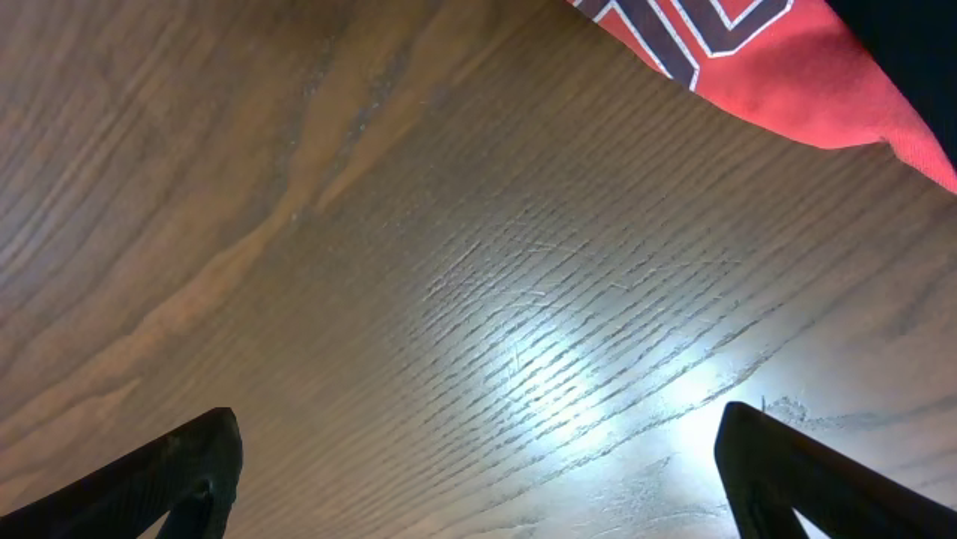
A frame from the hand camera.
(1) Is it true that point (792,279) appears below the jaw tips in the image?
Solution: No.
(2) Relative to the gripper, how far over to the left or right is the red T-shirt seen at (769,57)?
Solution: Approximately 94 mm to the right.
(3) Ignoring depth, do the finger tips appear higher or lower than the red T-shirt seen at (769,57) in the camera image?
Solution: In the camera image, the finger tips appear lower than the red T-shirt seen at (769,57).
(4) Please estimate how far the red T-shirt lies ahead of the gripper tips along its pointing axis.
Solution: The red T-shirt is 97 mm ahead.
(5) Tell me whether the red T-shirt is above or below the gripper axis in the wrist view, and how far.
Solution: Looks like 68 mm up.
